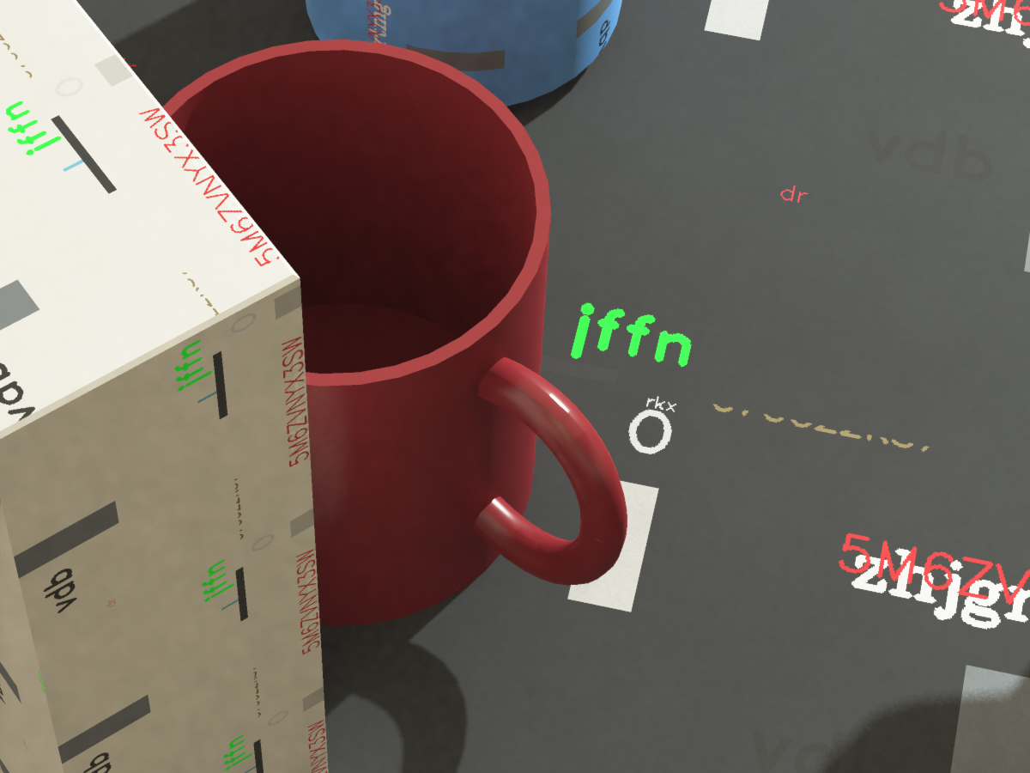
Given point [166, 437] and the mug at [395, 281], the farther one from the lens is the mug at [395, 281].
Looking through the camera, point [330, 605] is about 64 centimetres away.
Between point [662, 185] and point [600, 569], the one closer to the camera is point [600, 569].
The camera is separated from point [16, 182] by 47 centimetres.
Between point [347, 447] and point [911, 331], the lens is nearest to point [347, 447].
